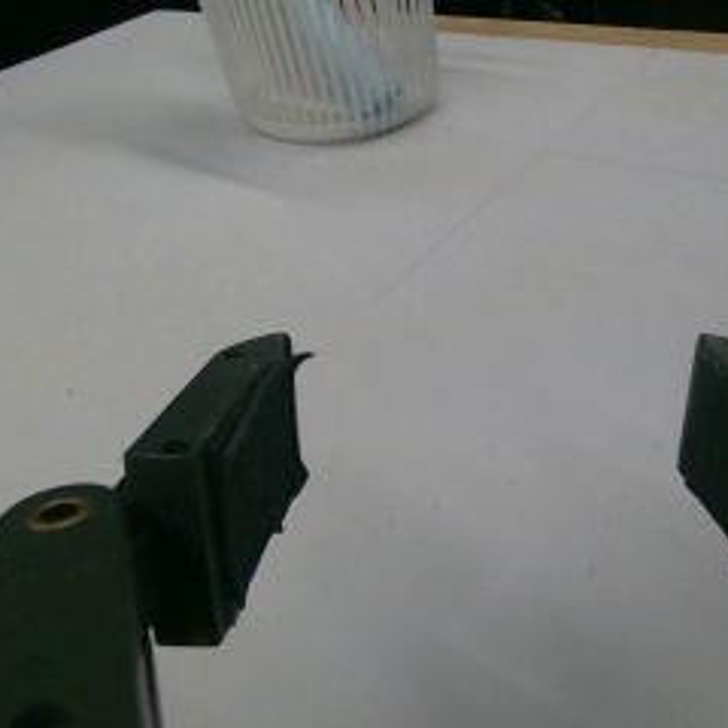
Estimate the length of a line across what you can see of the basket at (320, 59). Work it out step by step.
True size ≈ 11.7 cm
Edge pixels: (222, 71), (438, 71)
Apparent size = 438 - 222 = 216 px
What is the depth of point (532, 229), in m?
0.267
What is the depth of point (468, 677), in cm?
14.2
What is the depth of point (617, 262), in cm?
24.4
